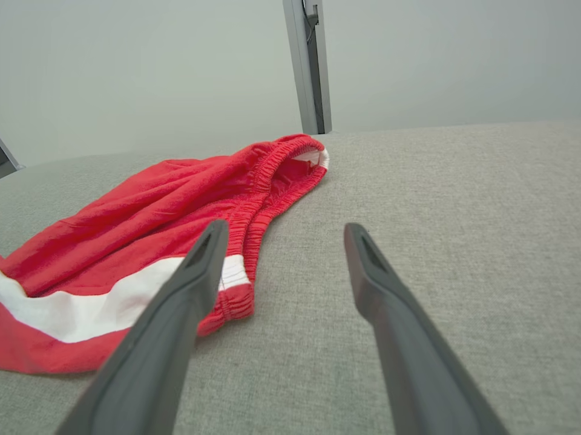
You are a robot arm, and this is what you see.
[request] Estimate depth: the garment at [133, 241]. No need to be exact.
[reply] 23 cm.
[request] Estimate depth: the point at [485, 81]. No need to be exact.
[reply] 56 cm.
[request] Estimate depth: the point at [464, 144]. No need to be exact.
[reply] 31 cm.
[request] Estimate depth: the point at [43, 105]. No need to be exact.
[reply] 79 cm.
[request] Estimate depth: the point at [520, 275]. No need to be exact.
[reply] 17 cm.
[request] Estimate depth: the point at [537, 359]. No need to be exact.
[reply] 14 cm.
